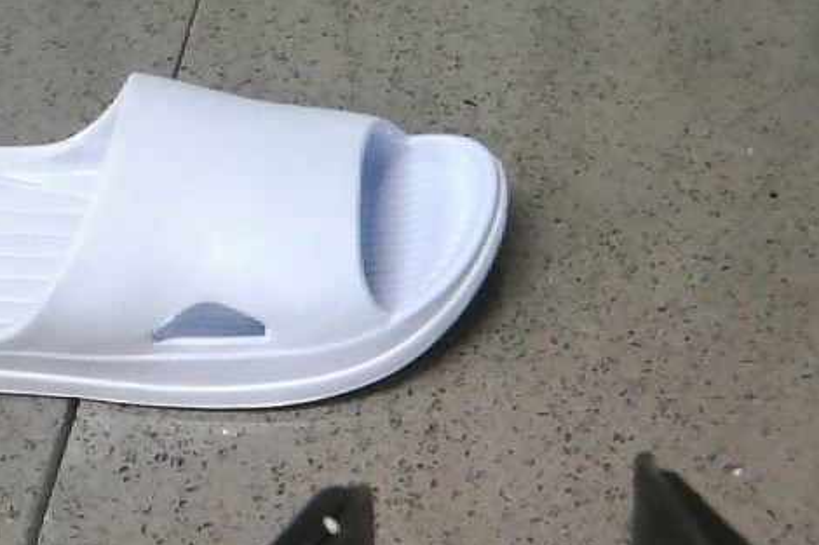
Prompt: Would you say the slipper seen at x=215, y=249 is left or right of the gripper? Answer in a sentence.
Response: Relative to the gripper, the slipper seen at x=215, y=249 is on the left.

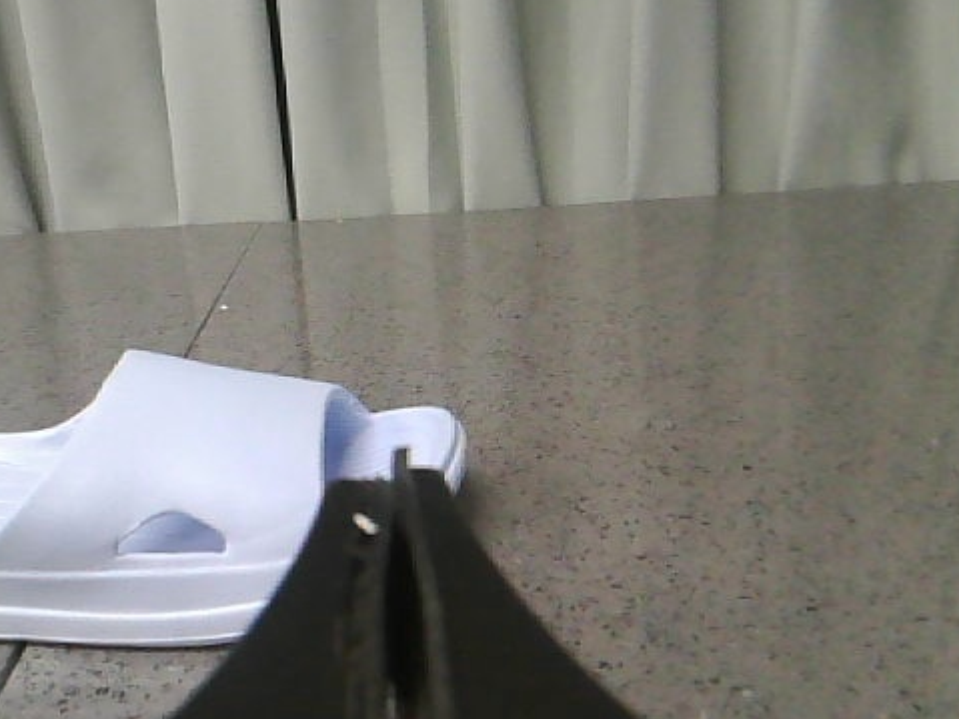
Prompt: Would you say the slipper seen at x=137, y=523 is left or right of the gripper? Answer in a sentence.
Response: Relative to the gripper, the slipper seen at x=137, y=523 is on the left.

